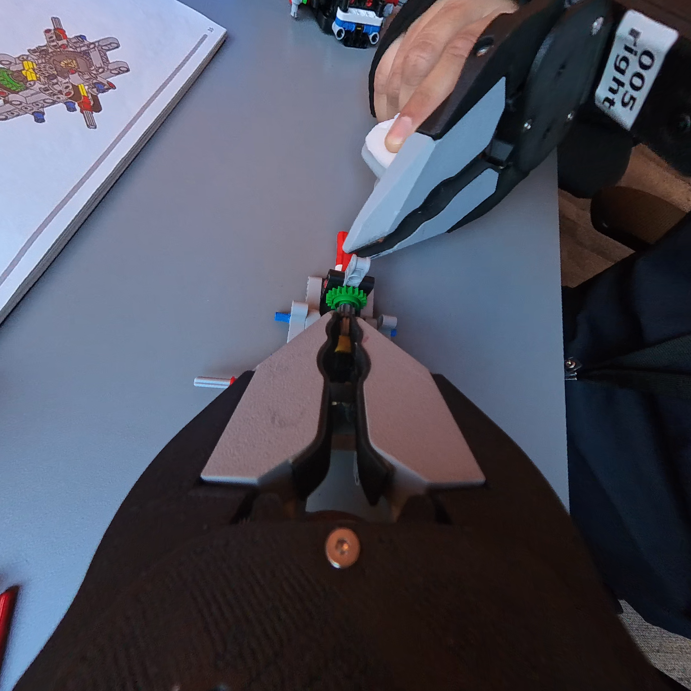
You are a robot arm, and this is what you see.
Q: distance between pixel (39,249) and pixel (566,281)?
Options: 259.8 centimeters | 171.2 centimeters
171.2 centimeters
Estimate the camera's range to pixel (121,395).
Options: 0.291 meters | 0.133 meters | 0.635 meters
0.133 meters
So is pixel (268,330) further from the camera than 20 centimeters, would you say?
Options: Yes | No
No
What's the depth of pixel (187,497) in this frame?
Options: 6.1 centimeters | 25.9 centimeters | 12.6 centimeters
6.1 centimeters
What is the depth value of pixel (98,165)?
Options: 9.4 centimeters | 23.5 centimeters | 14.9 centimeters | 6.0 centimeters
14.9 centimeters
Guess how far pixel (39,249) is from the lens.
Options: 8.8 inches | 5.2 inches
5.2 inches
